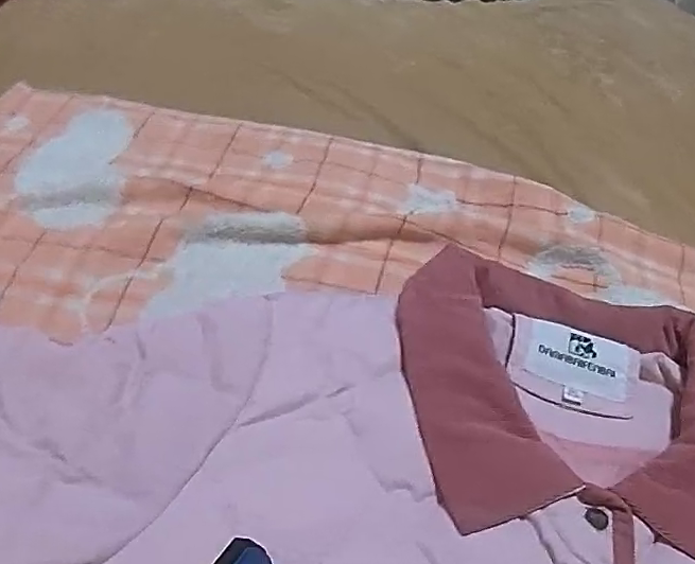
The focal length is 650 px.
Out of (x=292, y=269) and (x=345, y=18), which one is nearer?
(x=292, y=269)

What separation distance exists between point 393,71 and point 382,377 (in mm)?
438

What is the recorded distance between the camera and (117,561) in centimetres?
25.1

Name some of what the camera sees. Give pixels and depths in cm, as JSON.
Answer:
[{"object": "tan bedspread", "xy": [493, 85], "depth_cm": 71.8}, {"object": "orange checked blanket", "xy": [166, 203], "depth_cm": 46.0}]

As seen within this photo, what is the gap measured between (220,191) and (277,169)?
0.057 meters

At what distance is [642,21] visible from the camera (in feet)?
3.734

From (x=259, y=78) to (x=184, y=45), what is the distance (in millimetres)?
107

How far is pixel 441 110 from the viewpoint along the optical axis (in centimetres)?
64.4

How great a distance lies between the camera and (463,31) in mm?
825

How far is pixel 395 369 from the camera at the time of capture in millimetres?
358

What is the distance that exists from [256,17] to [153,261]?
428 mm

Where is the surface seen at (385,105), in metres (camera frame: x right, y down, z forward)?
(0.031, -0.173, 0.628)

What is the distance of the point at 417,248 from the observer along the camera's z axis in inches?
18.89

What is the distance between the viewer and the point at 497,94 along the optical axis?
2.307 feet

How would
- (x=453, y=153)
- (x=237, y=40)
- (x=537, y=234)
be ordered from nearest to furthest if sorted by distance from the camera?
(x=537, y=234) → (x=453, y=153) → (x=237, y=40)

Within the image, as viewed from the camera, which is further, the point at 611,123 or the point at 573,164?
the point at 611,123

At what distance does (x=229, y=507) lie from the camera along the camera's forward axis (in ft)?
0.932

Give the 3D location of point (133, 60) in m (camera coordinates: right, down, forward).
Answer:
(-0.228, -0.223, 0.615)
